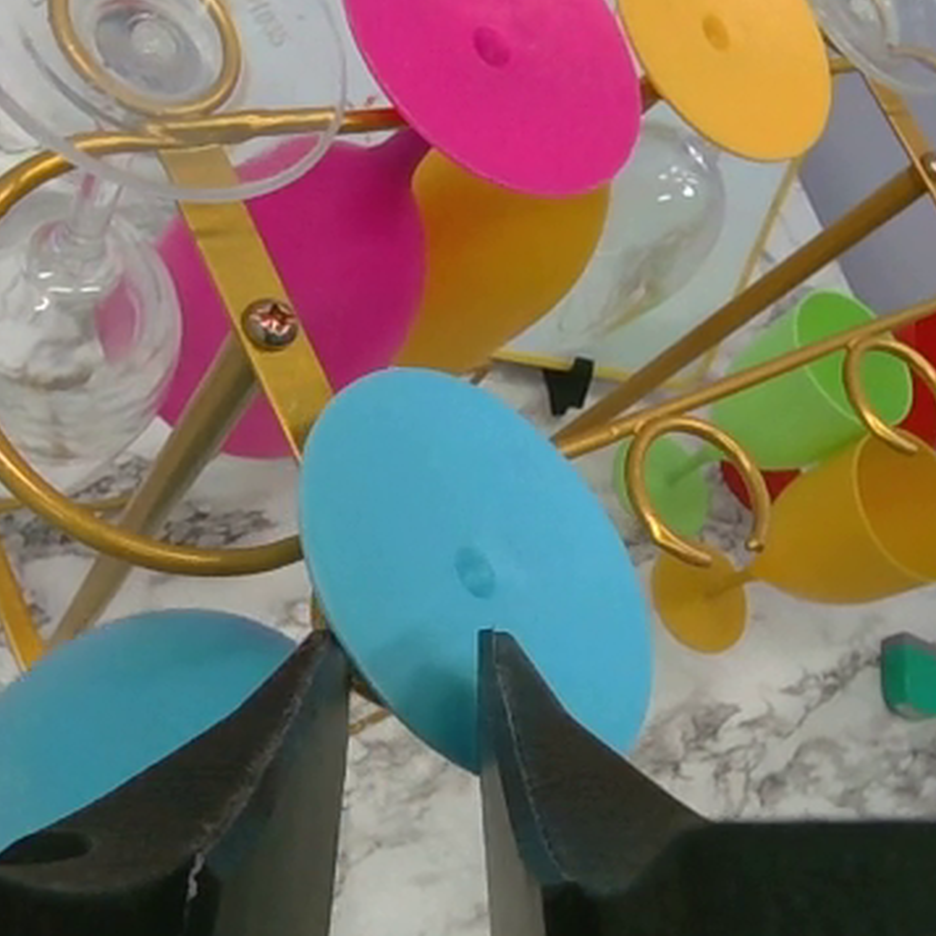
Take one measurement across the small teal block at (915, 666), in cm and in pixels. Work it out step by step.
Physical size: about 5.5 cm
Edges: (915, 635), (915, 717)
Apparent size = 717 - 635 = 82 px
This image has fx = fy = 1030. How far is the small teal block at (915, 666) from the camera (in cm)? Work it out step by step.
Depth = focal length * physical size / apparent size = 1030 * 5.5 / 82 = 69.1 cm
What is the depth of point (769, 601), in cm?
68.3
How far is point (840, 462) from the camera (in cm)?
51.9
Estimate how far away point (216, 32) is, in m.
0.184
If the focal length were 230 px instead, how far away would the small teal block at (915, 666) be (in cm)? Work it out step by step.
Depth = focal length * physical size / apparent size = 230 * 5.5 / 82 = 15.4 cm
